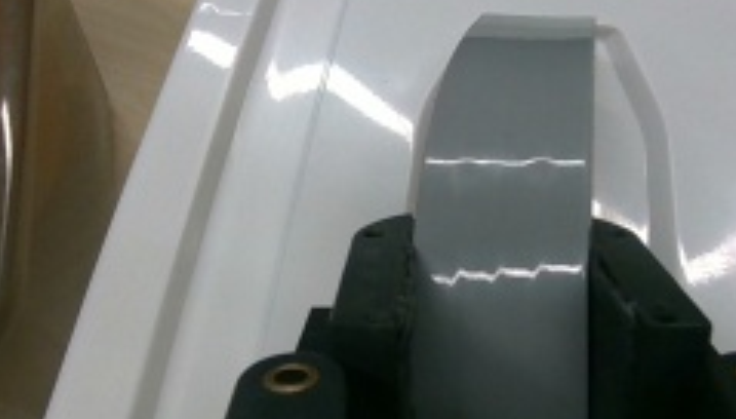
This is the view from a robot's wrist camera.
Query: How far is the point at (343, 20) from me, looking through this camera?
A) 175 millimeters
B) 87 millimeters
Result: A) 175 millimeters
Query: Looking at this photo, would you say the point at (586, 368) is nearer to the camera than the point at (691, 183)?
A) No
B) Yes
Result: B) Yes
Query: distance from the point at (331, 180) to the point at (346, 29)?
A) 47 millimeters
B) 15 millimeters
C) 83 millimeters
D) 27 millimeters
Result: A) 47 millimeters
